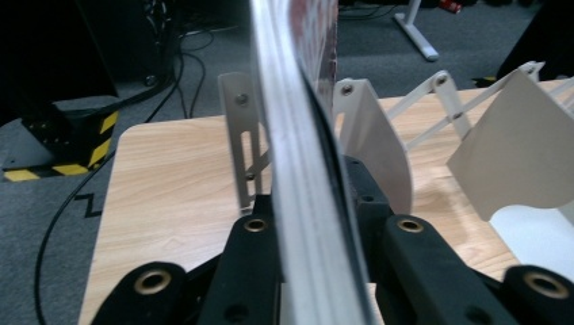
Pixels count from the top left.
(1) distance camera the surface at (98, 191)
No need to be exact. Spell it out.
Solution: One hundred three centimetres.
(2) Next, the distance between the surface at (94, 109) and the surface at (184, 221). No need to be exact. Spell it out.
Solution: One hundred twenty centimetres.
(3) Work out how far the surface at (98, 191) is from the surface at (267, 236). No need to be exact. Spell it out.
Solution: One hundred seventeen centimetres.
